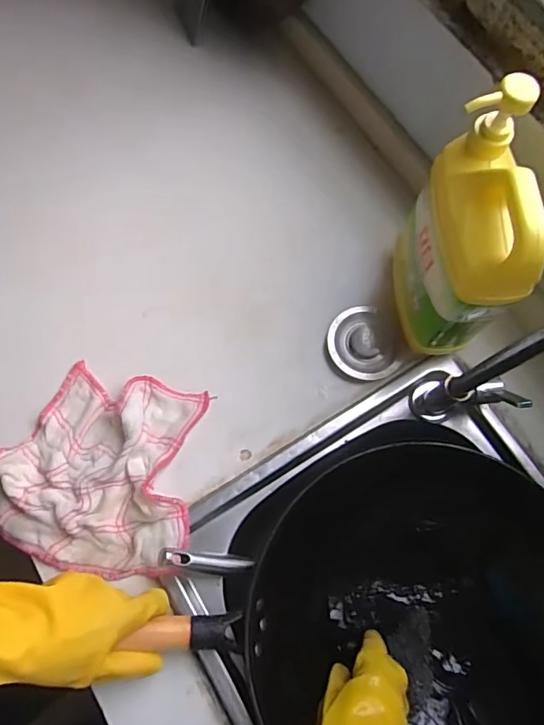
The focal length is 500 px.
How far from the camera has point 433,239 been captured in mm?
458

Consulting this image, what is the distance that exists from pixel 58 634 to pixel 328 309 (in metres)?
0.414

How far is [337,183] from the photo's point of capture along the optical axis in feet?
2.133

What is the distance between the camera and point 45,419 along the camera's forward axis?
1.690ft

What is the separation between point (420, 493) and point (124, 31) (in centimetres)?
74.2

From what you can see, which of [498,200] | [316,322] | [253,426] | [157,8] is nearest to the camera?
[498,200]

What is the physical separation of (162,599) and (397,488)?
0.930 feet

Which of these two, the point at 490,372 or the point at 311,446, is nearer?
the point at 490,372

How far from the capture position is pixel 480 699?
1.695 ft

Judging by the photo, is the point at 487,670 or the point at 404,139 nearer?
the point at 487,670

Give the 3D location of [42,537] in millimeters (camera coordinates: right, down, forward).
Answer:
(-220, 168, 482)

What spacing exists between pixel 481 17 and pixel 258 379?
406 millimetres

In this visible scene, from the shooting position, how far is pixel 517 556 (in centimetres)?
53.2

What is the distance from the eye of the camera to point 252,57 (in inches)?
26.61

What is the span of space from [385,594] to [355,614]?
1.62 inches

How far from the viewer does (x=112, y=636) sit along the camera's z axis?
400 millimetres

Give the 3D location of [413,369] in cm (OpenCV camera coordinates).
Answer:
(15.4, 0.8, 55.1)

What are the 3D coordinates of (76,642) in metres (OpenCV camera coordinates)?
(-0.148, 0.213, 0.383)

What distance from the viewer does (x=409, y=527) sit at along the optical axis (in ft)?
1.880

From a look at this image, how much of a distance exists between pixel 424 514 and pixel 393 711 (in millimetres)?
207

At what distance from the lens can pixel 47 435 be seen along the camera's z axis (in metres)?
0.508

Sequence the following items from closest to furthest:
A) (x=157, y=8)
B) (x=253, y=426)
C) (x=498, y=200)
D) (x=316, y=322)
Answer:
(x=498, y=200) → (x=253, y=426) → (x=316, y=322) → (x=157, y=8)

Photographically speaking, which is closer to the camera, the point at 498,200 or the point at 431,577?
the point at 498,200
